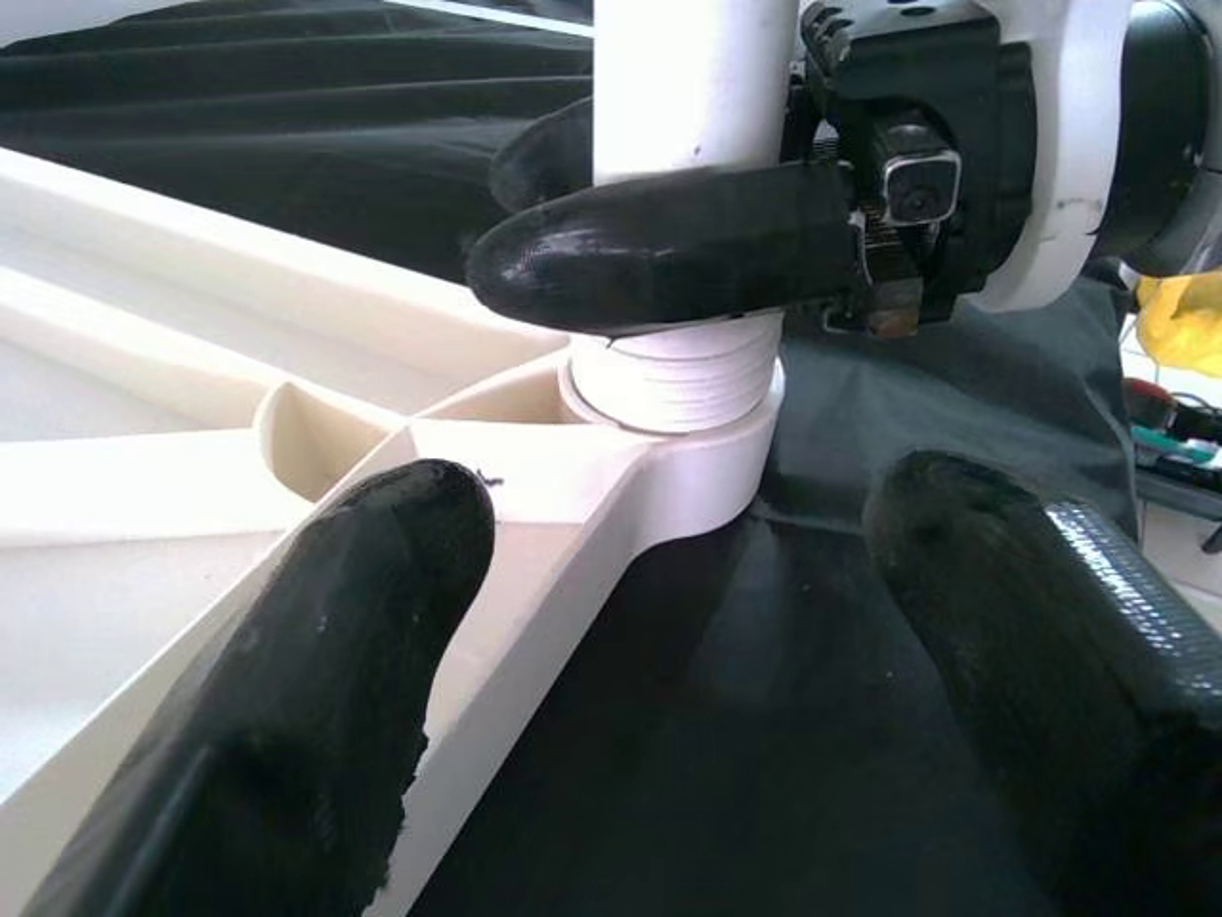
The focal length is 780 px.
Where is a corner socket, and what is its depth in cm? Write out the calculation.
Location: (669, 409)
Edges: (562, 392), (773, 368)
Apparent size = √((773 - 562)² + (392 - 368)²) = 212 px
Actual size ≈ 4.9 cm
Depth = focal length · actual size / apparent size = 780 · 4.9 / 212 = 18.0 cm
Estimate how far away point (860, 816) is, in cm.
16.2
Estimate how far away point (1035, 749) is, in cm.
6.8
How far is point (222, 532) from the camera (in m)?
0.20
